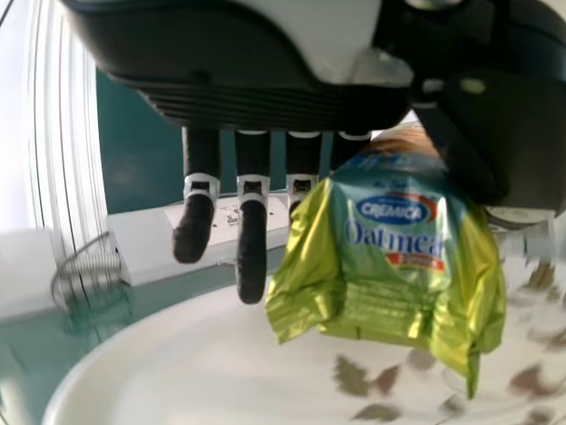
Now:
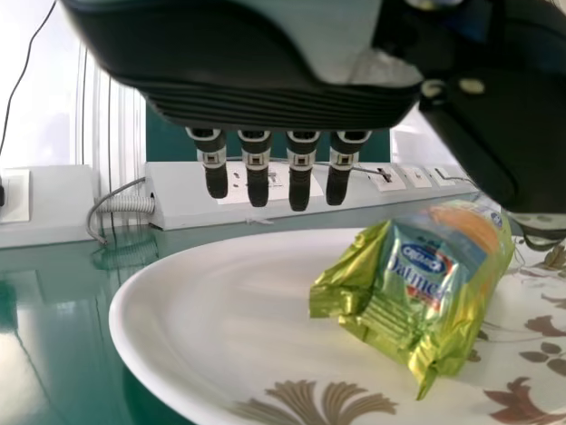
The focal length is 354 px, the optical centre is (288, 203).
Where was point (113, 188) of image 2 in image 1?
[77, 246]
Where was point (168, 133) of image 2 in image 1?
[126, 182]
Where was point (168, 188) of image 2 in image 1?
[132, 241]
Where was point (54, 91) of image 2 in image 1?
[5, 153]
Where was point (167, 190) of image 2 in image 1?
[131, 243]
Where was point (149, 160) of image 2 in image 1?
[110, 212]
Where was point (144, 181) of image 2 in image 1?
[108, 235]
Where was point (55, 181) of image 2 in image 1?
[16, 248]
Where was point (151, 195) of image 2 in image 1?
[116, 250]
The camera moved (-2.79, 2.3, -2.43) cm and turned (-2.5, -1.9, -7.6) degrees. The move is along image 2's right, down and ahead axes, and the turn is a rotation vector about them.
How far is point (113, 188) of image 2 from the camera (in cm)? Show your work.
Same point in image 1: (77, 246)
Lens distortion: too large to triangulate
Depth ≈ 45.5 cm
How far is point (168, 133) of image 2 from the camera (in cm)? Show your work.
Same point in image 1: (126, 182)
Lens distortion: too large to triangulate
Depth ≈ 49.2 cm
